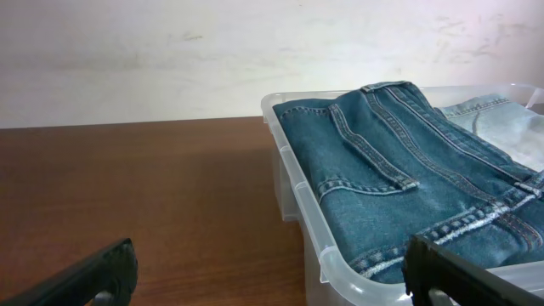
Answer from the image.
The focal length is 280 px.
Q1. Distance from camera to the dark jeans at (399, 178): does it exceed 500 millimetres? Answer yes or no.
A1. no

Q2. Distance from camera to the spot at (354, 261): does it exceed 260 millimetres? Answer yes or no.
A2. no

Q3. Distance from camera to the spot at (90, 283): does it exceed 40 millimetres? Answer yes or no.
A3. yes

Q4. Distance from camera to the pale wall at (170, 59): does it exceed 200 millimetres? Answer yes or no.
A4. yes

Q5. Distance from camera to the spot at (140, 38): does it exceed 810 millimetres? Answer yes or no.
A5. no

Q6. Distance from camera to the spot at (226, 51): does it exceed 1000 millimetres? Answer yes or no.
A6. no

